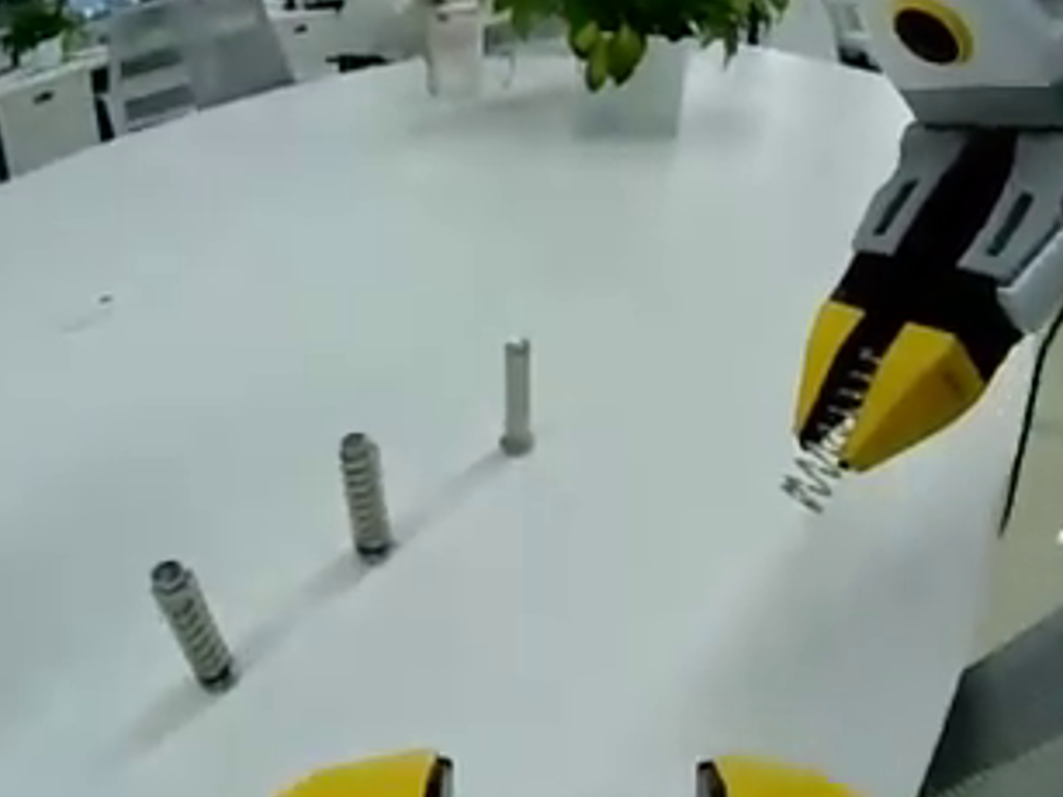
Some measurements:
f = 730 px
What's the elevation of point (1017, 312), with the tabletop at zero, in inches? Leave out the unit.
5.9

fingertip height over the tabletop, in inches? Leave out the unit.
4.3

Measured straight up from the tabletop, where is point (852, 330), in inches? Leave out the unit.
4.8

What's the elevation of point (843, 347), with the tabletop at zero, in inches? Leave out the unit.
4.6

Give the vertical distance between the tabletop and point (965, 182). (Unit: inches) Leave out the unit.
6.6

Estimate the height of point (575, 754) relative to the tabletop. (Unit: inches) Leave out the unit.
0.0

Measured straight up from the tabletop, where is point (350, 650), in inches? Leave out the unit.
0.0

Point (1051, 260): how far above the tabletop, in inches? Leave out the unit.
6.5

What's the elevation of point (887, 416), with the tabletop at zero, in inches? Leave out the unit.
4.5

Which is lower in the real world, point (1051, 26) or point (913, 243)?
point (913, 243)

